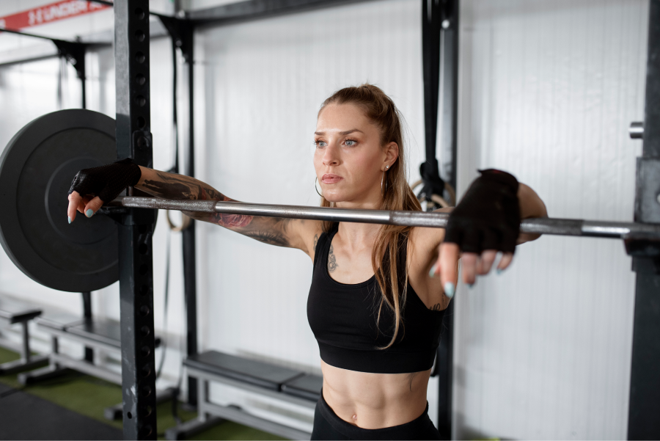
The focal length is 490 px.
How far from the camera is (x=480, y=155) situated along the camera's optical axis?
231 centimetres

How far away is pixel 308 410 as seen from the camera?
2.88m

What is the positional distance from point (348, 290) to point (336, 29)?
184cm

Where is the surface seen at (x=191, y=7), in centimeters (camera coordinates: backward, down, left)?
(-304, -133, 87)

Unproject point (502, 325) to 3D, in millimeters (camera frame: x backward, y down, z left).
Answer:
(-2318, 499, -823)

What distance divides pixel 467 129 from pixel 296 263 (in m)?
1.23

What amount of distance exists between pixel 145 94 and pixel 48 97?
3232 mm

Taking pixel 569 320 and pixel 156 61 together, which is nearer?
pixel 569 320

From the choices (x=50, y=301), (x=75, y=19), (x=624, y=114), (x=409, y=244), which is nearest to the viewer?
(x=409, y=244)

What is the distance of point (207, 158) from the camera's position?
322 cm

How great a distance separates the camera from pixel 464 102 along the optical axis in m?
2.31

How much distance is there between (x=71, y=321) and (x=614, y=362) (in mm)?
3603

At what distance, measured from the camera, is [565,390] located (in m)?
2.20

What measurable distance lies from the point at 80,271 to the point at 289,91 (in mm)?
1764

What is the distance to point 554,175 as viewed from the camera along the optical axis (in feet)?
7.06

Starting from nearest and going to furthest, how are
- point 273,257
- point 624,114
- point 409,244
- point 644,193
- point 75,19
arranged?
1. point 644,193
2. point 409,244
3. point 624,114
4. point 273,257
5. point 75,19

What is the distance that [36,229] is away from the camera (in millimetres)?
1351

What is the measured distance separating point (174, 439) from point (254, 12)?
2516 mm

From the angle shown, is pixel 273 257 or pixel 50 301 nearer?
pixel 273 257

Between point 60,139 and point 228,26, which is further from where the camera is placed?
point 228,26

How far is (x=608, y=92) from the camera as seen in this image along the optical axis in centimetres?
202

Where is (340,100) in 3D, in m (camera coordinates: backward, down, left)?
(-1.35, -0.33, -0.03)

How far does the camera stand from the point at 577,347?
2.15m
